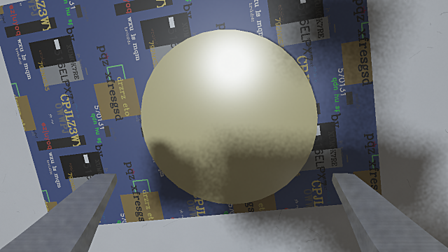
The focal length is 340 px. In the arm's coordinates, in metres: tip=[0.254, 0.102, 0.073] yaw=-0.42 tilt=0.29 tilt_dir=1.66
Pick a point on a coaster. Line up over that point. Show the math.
Coaster: at (229, 116)
Going straight down, the gripper lands at: (236, 147)
Error right in the picture ≈ -0.003 m
Error up in the picture ≈ 0.016 m
Picture right, in the arm's axes = (cos(yaw), sin(yaw)) = (cos(-0.42), sin(-0.42)) = (0.913, -0.408)
Picture up, in the arm's axes = (-sin(yaw), cos(yaw)) = (0.408, 0.913)
Move = error right · picture right + error up · picture up = -0.003 · (0.913, -0.408) + 0.016 · (0.408, 0.913) = (0.004, 0.016) m
Target = tip + move = (0.254, 0.102) + (0.004, 0.016) = (0.258, 0.118) m
Distance to move = √(0.004² + 0.016²) = 0.016 m
Lined up to begin with (within 0.02 m)? 0.016 < 0.02, so yes
